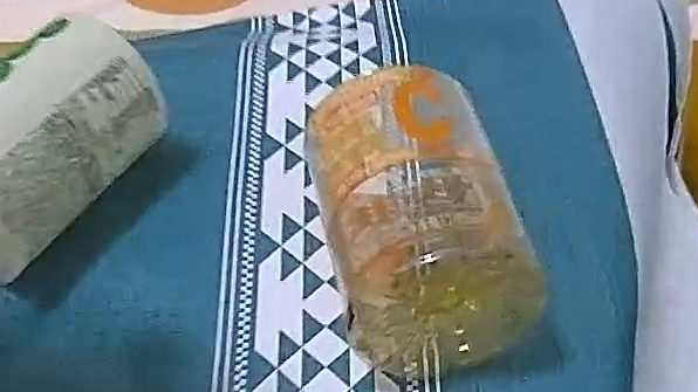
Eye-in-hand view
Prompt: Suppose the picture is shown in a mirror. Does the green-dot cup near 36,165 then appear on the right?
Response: Yes.

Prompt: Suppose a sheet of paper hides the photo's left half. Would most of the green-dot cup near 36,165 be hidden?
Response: Yes.

